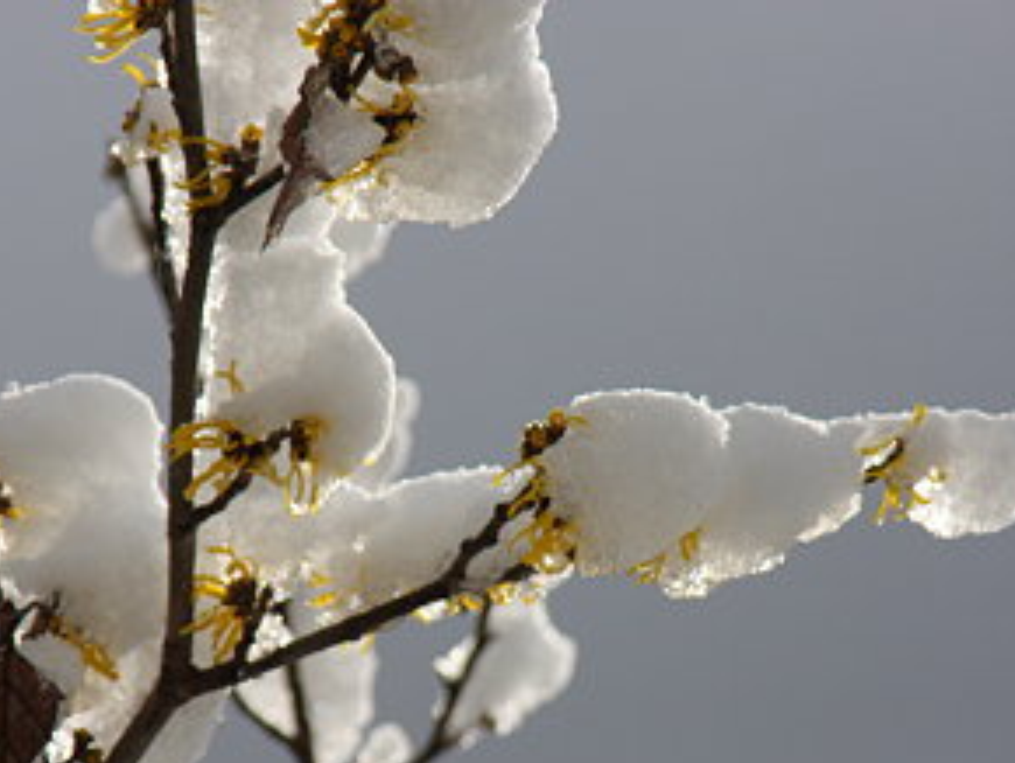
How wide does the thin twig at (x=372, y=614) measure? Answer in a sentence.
The physical width of the thin twig at (x=372, y=614) comes out to 4 mm.

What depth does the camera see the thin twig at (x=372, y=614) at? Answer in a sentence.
In camera coordinates, the thin twig at (x=372, y=614) has a depth of 510 mm.

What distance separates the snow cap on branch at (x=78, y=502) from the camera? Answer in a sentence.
The scene depth at the snow cap on branch at (x=78, y=502) is 540 mm.

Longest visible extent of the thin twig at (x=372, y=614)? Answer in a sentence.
The longest side of the thin twig at (x=372, y=614) is approximately 81 mm.

